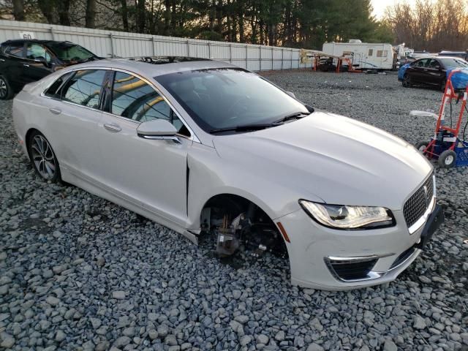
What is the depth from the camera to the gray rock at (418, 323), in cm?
238.9
